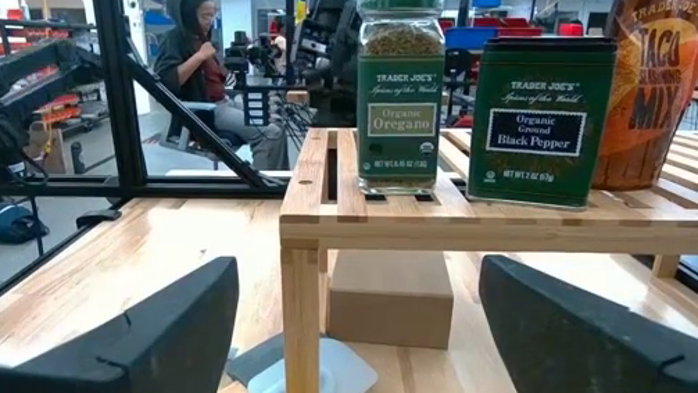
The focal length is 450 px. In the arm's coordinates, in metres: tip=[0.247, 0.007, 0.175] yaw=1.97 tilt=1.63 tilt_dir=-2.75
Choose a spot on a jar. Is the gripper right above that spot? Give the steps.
Jar: pixel (400, 84)
Where the gripper would land: below the image
Gap right in the image ≈ 0.030 m
Gap up in the image ≈ 0.134 m
Image right, in the arm's axes = (cos(yaw), sin(yaw)) = (cos(1.97), sin(1.97)) = (-0.389, 0.921)
Image up, in the arm's axes = (-sin(yaw), cos(yaw)) = (-0.921, -0.389)
Move = gap right * image right + gap up * image up = 0.030 * (-0.389, 0.921) + 0.134 * (-0.921, -0.389) = (-0.135, -0.024) m
New position = tip + move = (0.247, 0.007) + (-0.135, -0.024) = (0.112, -0.017) m
Distance to move = sqrt((-0.135)^2 + (-0.024)^2) = 0.137 m
Lined up (within 0.02 m)? 0.137 >= 0.02, so no
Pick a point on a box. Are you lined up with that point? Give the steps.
Box: pixel (541, 117)
Where the gripper would land: below the image
Gap right in the image ≈ 0.101 m
Gap up in the image ≈ 0.127 m
Image right, in the arm's axes = (cos(yaw), sin(yaw)) = (cos(1.97), sin(1.97)) = (-0.389, 0.921)
Image up, in the arm's axes = (-sin(yaw), cos(yaw)) = (-0.921, -0.389)
Move = gap right * image right + gap up * image up = 0.101 * (-0.389, 0.921) + 0.127 * (-0.921, -0.389) = (-0.156, 0.044) m
New position = tip + move = (0.247, 0.007) + (-0.156, 0.044) = (0.091, 0.051) m
Distance to move = sqrt((-0.156)^2 + 0.044^2) = 0.162 m
Lined up (within 0.02 m)? 0.162 >= 0.02, so no
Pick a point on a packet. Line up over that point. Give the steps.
Packet: pixel (661, 68)
Where the gripper would land: below the image
Gap right in the image ≈ 0.174 m
Gap up in the image ≈ 0.151 m
Image right, in the arm's axes = (cos(yaw), sin(yaw)) = (cos(1.97), sin(1.97)) = (-0.389, 0.921)
Image up, in the arm's axes = (-sin(yaw), cos(yaw)) = (-0.921, -0.389)
Move = gap right * image right + gap up * image up = 0.174 * (-0.389, 0.921) + 0.151 * (-0.921, -0.389) = (-0.207, 0.102) m
New position = tip + move = (0.247, 0.007) + (-0.207, 0.102) = (0.040, 0.109) m
Distance to move = sqrt((-0.207)^2 + 0.102^2) = 0.231 m
Lined up to begin with (within 0.02 m)? 0.231 >= 0.02, so no
